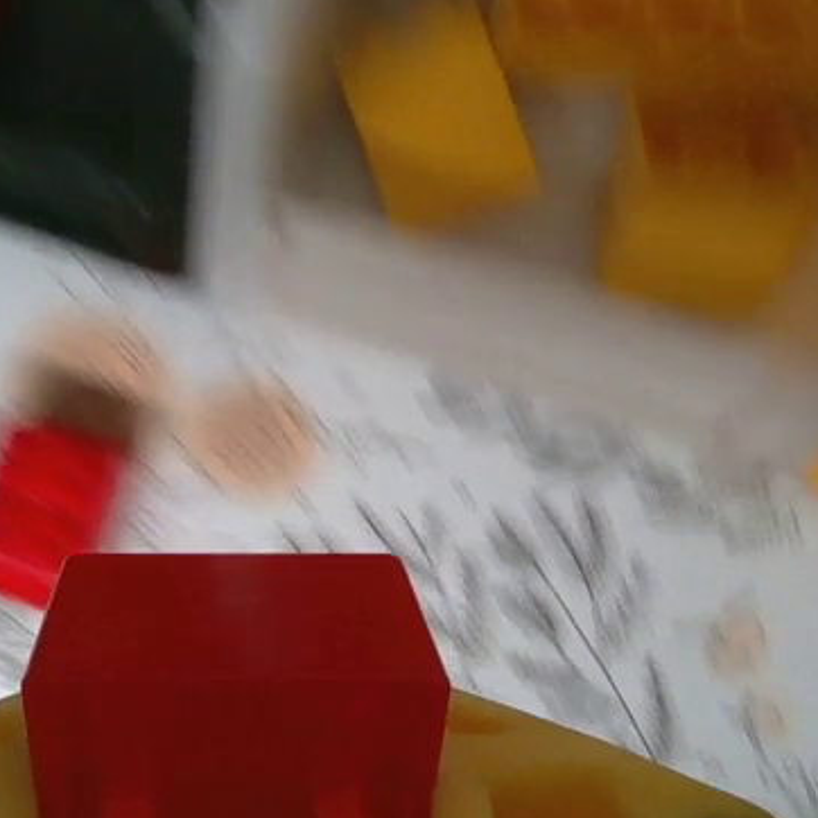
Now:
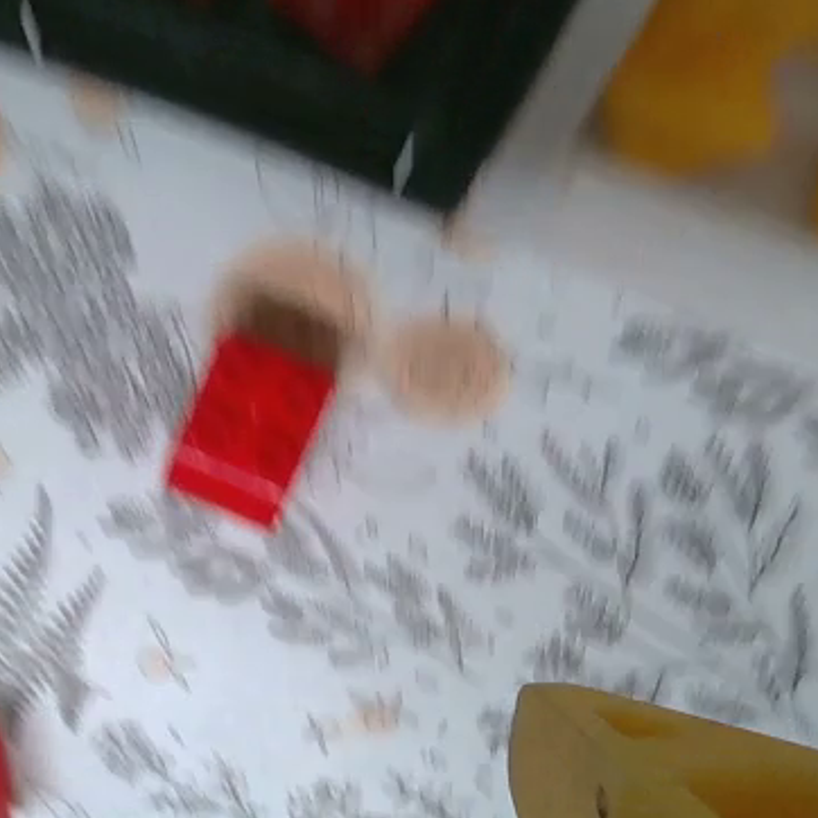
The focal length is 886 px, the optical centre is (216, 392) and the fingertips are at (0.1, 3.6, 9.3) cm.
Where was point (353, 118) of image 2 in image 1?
[68, 190]
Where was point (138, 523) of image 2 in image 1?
out of view
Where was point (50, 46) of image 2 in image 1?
out of view
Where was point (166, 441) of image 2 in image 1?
out of view
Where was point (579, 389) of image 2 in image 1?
[394, 453]
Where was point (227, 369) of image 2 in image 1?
[20, 451]
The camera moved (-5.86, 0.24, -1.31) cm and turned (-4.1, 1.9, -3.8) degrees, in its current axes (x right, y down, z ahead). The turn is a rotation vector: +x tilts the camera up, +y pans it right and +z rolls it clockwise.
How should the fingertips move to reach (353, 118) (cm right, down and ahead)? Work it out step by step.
Match in image 1: (68, 190)
Lens distortion: small
With the camera's turn undone = (68, 190) rotated by (4.1, -1.9, 3.8) degrees = (51, 110)
Shift in x = 51 − 353 = -302 px
Pixels from centre = 51 − 216 = -165 px
Depth = (focal length × move right − pixels from centre × move ahead) ÷ shift = (886 × (-5.86) − (-165) × (-1.31)) ÷ (-302) = (-5191.96 − 216.15) ÷ (-302) = -5408.11 ÷ (-302) = 17.9 cm
Right of the camera = (x − centre x) × depth ÷ focal length = (353 − 216) × 17.9 ÷ 886 = 2.8 cm
Down from the camera = (y − centre y) × depth ÷ focal length = (118 − 392) × 17.9 ÷ 886 = -5.5 cm
Offset = (right, down, depth) − fingertips = (2.8, -5.5, 17.9) − (0.1, 3.6, 9.3) = (2.7, -9.1, 8.6) cm
Between the fingers? no
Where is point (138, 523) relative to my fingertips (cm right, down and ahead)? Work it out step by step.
Match in image 1: out of view, so can't triangulate
Depth ≈ 24.7 cm
Right of the camera = (x − centre x) × depth ÷ focal length = (138 − 216) × 24.7 ÷ 886 = -2.2 cm
Down from the camera = (y − centre y) × depth ÷ focal length = (523 − 392) × 24.7 ÷ 886 = 3.7 cm
Offset = (right, down, depth) − fingertips = (-2.2, 3.7, 24.7) − (0.1, 3.6, 9.3) = (-2.3, 0.1, 15.4) cm
Between the fingers? no
